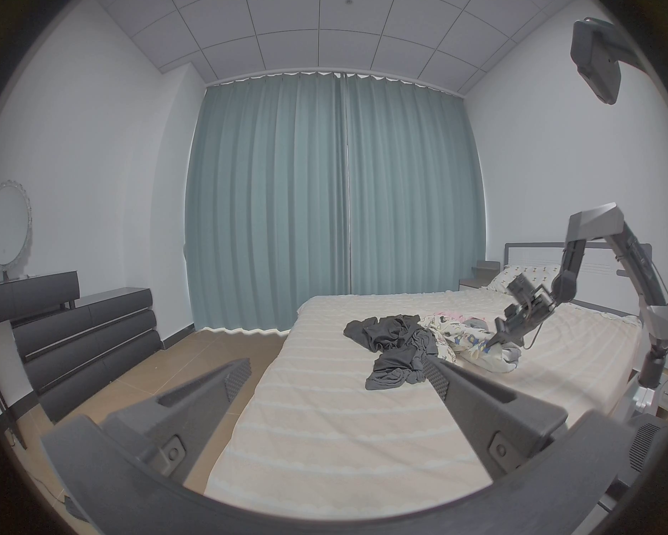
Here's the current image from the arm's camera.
[request] Which of the two, the point at x=353, y=367 or the point at x=250, y=140, is further from the camera?
[reply] the point at x=250, y=140
[request] At what distance from the camera does the point at x=322, y=101 appear? Roughly is fine.
[reply] 1.5 m
[request] How much is the distance from the point at x=322, y=101 to the point at x=353, y=367? Roughly is fine.
[reply] 2.3 m
[request] From this vantage point, how far off is the point at x=464, y=229? Roughly is fine.
[reply] 1.8 m
[request] Work out how far the point at x=418, y=240 is from the camera's viewpoint. Roughly is fine.
[reply] 1.7 m
[request] what depth is the point at x=411, y=204 at
Roughly is fine.
[reply] 1.7 m
[request] Please report the distance between the lens and the point at x=495, y=181. Roughly is fine.
[reply] 1.5 m
